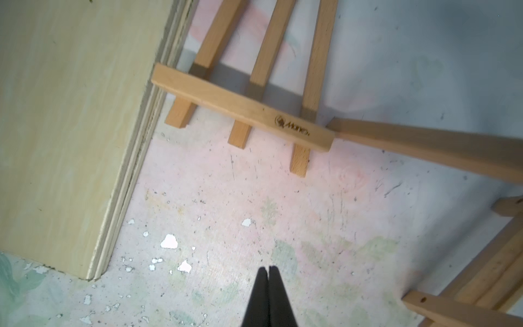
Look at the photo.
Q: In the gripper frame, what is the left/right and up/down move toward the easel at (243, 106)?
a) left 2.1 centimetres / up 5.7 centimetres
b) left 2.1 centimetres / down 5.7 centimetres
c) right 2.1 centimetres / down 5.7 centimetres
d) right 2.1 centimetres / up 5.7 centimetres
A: a)
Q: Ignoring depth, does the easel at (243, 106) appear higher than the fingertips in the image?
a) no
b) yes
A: b)
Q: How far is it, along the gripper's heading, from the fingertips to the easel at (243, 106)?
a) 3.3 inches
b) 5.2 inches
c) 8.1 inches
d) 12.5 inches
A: b)
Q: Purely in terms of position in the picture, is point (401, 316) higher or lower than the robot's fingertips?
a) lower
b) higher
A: a)
